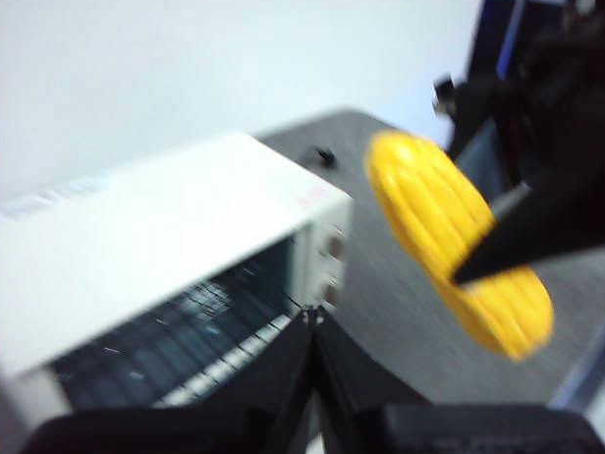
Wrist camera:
- What depth would a depth sensor at the camera report for the oven at (x=158, y=230)? Spell it out. If it isn't there, say "unknown".
- forty-three centimetres
- Who's farther from the camera here, pixel (x=201, y=364) or pixel (x=136, y=237)?
- pixel (x=201, y=364)
